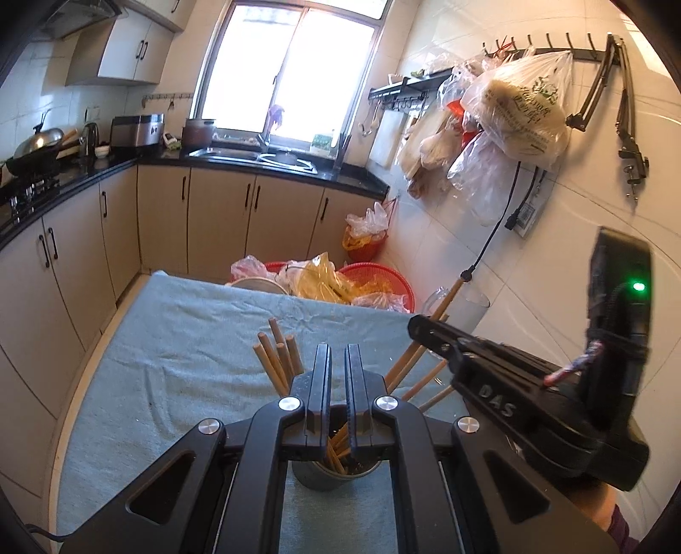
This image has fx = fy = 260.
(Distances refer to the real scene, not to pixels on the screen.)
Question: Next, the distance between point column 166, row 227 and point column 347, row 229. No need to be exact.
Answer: About 1.05 meters.

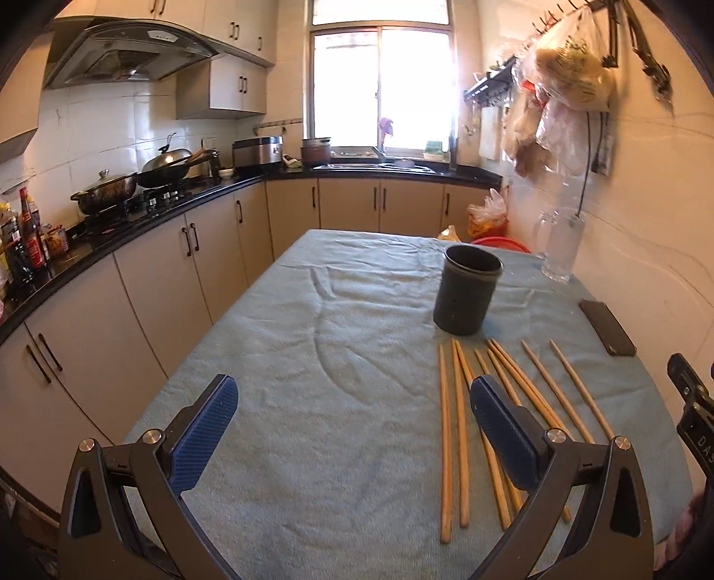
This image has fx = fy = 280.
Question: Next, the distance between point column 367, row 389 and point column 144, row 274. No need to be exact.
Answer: About 0.92 meters.

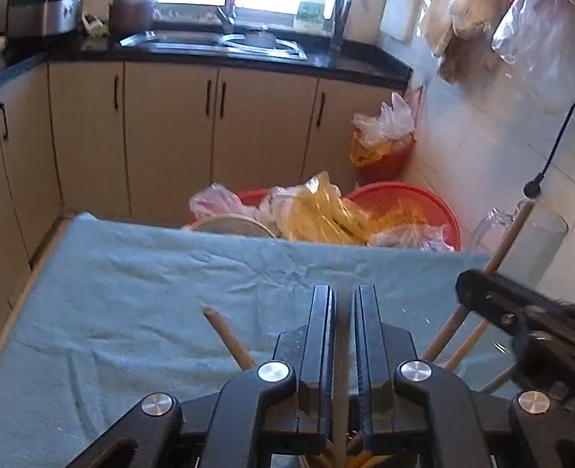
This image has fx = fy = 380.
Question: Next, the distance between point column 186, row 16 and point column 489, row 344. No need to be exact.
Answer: About 1.88 meters.

